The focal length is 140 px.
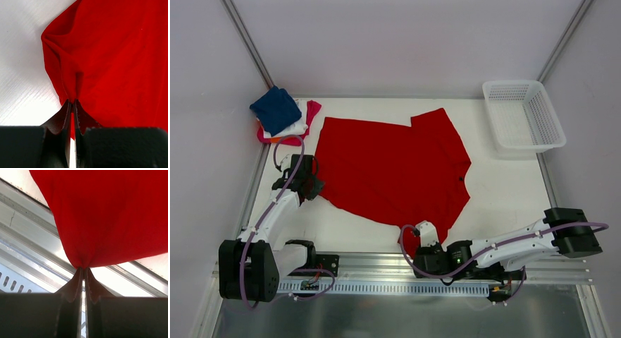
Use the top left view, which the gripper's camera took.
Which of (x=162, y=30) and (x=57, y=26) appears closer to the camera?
(x=57, y=26)

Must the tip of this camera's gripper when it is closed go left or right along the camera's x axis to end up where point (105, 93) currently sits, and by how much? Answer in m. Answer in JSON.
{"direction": "right", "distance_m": 0.046}

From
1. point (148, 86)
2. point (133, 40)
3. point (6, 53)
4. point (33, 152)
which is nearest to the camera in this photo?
point (33, 152)

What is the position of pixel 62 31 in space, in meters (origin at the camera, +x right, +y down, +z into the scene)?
(-0.025, -0.063, 0.163)

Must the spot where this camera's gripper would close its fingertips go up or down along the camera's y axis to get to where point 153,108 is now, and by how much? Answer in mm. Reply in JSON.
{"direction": "down", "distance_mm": 25}

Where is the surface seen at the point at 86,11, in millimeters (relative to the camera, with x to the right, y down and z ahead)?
(3, -86, 165)

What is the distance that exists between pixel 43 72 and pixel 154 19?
172mm

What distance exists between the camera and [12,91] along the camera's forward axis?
166mm

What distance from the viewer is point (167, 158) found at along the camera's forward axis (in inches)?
1.19

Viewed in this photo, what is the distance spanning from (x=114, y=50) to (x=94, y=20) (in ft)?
0.165

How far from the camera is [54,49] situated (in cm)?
16.4

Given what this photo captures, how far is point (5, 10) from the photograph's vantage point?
136mm

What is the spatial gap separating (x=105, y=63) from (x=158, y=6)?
105mm

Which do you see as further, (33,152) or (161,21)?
(161,21)

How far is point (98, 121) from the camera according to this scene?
0.233 meters

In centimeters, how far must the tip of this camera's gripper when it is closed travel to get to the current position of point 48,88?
5.0

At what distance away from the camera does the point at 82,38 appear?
17.5 centimetres

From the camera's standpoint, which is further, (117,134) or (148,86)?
(148,86)

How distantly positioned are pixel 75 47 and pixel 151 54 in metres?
0.125

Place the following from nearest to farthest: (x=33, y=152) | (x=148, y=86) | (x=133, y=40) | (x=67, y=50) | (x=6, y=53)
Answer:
1. (x=33, y=152)
2. (x=6, y=53)
3. (x=67, y=50)
4. (x=133, y=40)
5. (x=148, y=86)

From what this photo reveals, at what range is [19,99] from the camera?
17.2 cm

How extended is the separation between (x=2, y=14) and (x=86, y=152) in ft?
0.525

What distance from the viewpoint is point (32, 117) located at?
187mm

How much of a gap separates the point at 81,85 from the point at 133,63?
0.089 m

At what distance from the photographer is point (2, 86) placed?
0.524 feet

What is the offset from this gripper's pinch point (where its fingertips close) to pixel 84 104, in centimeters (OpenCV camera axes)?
(1.3, 1.1, 6.0)

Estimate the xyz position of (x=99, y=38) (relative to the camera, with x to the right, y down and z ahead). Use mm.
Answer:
(21, -60, 183)
